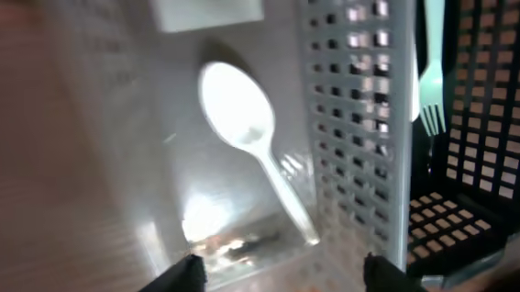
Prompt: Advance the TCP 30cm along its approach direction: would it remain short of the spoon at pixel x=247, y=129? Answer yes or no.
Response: no

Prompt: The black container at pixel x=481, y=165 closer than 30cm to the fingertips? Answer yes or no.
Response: yes

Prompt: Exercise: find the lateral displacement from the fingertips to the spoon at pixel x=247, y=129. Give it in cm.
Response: left 2.2cm

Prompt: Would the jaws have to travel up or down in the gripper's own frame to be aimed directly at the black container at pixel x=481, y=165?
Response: down

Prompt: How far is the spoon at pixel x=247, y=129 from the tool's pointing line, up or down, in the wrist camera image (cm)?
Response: up 0.5cm

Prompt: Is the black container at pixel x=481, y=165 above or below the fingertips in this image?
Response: above

